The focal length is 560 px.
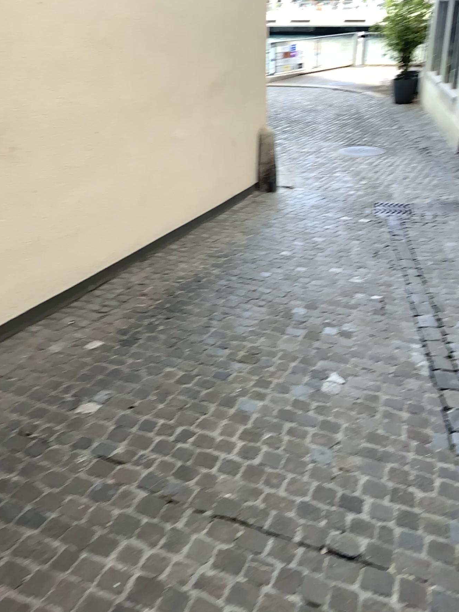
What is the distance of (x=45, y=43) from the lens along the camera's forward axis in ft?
10.0

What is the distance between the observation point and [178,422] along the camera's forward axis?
247 cm

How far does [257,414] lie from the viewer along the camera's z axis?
8.31 feet

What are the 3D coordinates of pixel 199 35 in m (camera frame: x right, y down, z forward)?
(-0.25, -2.29, 4.72)

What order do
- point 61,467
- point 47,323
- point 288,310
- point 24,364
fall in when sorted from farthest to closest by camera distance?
point 288,310
point 47,323
point 24,364
point 61,467

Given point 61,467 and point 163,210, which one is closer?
point 61,467

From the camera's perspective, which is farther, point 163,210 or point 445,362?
point 163,210

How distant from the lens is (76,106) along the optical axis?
3379 millimetres

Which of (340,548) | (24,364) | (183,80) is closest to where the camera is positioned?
(340,548)

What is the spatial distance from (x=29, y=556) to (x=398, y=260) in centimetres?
358

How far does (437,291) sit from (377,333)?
0.87 m

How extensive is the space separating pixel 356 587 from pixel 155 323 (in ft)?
6.58

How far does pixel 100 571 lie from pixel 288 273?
2.78m

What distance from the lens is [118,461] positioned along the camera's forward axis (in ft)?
7.28

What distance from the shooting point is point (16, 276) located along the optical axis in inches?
124

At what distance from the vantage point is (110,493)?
2061 millimetres

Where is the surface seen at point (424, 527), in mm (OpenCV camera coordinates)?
(680, 771, 1929)

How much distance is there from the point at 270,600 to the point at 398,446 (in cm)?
96

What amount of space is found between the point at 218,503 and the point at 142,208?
2.79 meters

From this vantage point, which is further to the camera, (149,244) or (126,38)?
(149,244)

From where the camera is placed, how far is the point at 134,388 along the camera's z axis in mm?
2706

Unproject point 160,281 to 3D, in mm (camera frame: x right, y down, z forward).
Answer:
(-488, -174, 3945)

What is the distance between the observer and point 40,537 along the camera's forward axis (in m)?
1.87
